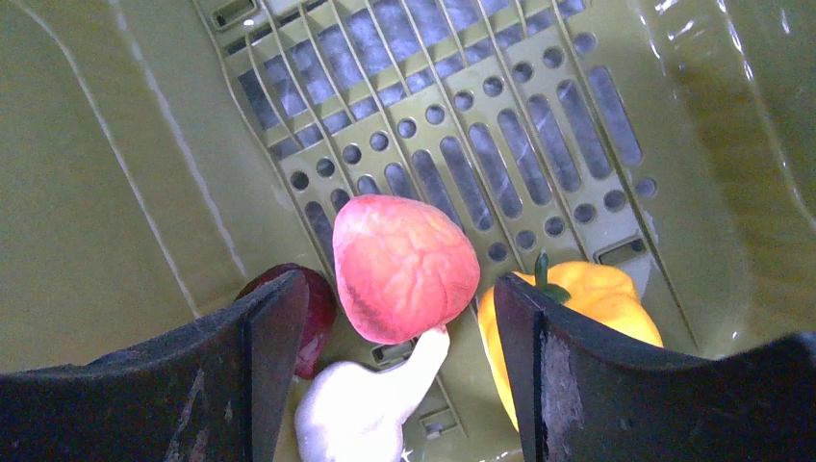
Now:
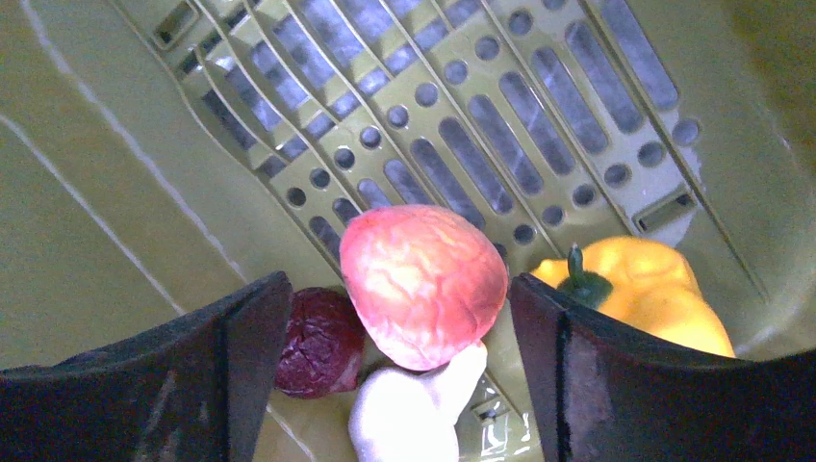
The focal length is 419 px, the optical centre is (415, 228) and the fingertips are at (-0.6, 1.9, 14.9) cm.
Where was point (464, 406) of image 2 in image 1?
[415, 407]
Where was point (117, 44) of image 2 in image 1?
[177, 17]
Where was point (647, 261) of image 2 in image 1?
[602, 278]
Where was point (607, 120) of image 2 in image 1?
[583, 166]
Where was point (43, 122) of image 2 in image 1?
[94, 61]
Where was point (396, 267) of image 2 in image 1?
[387, 235]
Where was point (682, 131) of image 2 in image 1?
[642, 187]
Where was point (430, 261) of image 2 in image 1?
[417, 236]
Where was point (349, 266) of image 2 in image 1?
[342, 232]
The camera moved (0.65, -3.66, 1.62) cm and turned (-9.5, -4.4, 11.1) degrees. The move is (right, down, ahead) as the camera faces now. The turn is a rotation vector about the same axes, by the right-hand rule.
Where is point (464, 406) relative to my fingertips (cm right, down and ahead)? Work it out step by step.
Match in image 1: (415, 407)
Lens distortion: small
Corrected for the turn = (415, 407) rotated by (9.5, 4.4, -11.1) degrees = (473, 325)
Disparity in y = 325 - 406 = -81 px
Pixels from centre = 325 - 228 = 97 px
Depth = (focal length * move down - pixels from centre * move ahead) / disparity = (419 * (-3.66) - 97 * 1.62) / (-81) = (-1533.54 - 157.14) / (-81) = -1690.68 / (-81) = 20.9 cm
Right of the camera = (x - centre x) * depth / focal length = (464 - 415) * 20.9 / 419 = 2.4 cm
Down from the camera = (y - centre y) * depth / focal length = (406 - 228) * 20.9 / 419 = 8.9 cm
From the fingertips = (right, down, depth) - fingertips = (2.4, 8.9, 20.9) - (-0.6, 1.9, 14.9) = (3.0, 7.0, 6.0) cm
Is that point where the fingertips would close? no
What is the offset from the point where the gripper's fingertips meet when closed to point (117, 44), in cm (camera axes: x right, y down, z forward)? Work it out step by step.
Match in image 1: (177, 17)
Lens distortion: small
Corrected for the turn = (177, 17) rotated by (9.5, 4.4, -11.1) degrees = (154, -14)
Disparity in y = -14 - 44 = -58 px
Pixels from centre = -14 - 228 = -242 px
Depth = (focal length * move down - pixels from centre * move ahead) / disparity = (419 * (-3.66) - (-242) * 1.62) / (-58) = (-1533.54 - (-392.04)) / (-58) = -1141.5 / (-58) = 19.7 cm
Right of the camera: about -14.2 cm
Down from the camera: about -8.8 cm
From the fingertips = (right, down, depth) - fingertips = (-14.2, -8.8, 19.7) - (-0.6, 1.9, 14.9) = (-13.6, -10.7, 4.8) cm
Is that point where the fingertips would close? no
